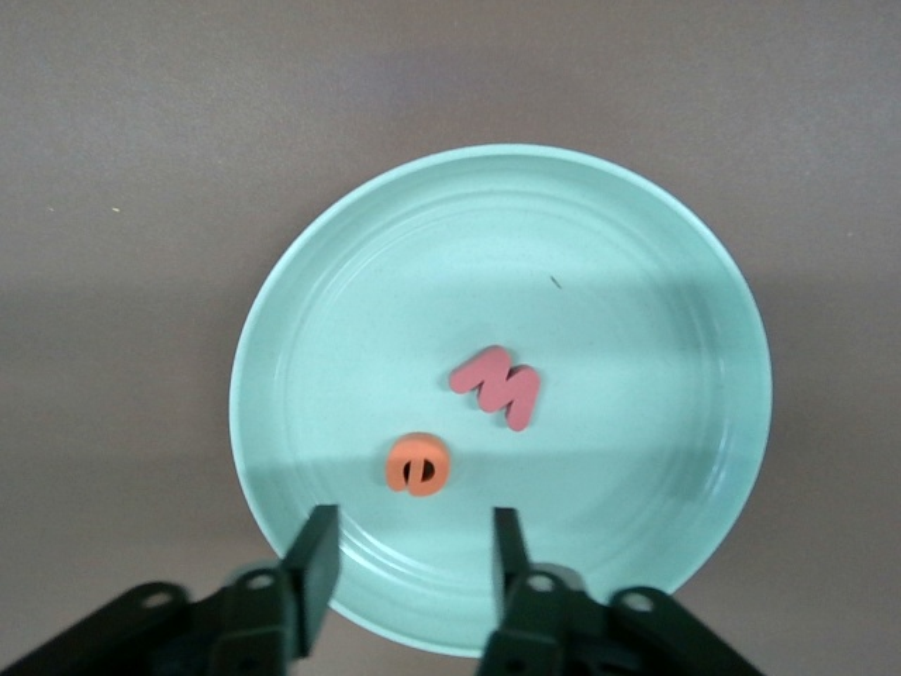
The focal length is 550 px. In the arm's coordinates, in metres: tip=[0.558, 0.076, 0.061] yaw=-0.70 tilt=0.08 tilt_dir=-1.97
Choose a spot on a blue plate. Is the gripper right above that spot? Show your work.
Blue plate: at (549, 254)
Where the gripper would land: (422, 462)
Offset right in the picture ≈ 0.049 m
Offset up in the picture ≈ 0.082 m
Picture right, in the arm's axes = (cos(yaw), sin(yaw)) = (cos(-0.70), sin(-0.70)) = (0.765, -0.644)
Picture up, in the arm's axes = (-sin(yaw), cos(yaw)) = (0.644, 0.765)
Move = offset right × picture right + offset up × picture up = 0.049 × (0.765, -0.644) + 0.082 × (0.644, 0.765) = (0.090, 0.031) m
Target = tip + move = (0.558, 0.076) + (0.090, 0.031) = (0.648, 0.107) m
Length of the move = √(0.090² + 0.031²) = 0.095 m
Lined up (within 0.02 m)? 0.095 ≥ 0.02, so no
